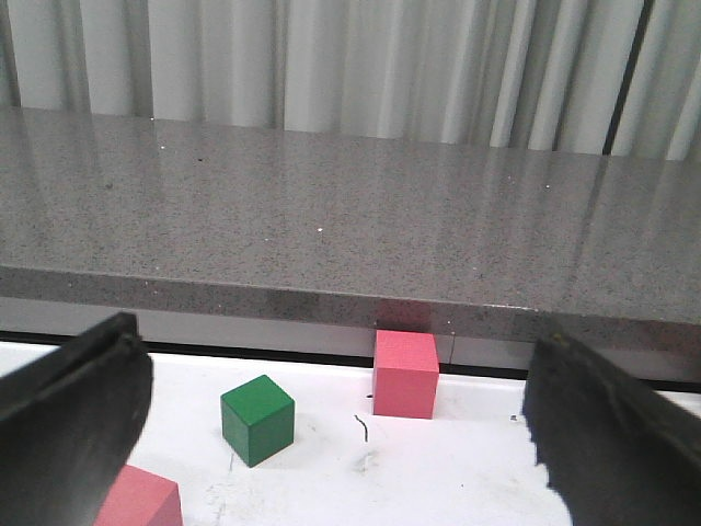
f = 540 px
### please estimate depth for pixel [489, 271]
Approximately 0.621 m.

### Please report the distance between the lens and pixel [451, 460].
Somewhere near 0.491 m.

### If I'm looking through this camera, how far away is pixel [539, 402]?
Looks like 0.096 m.

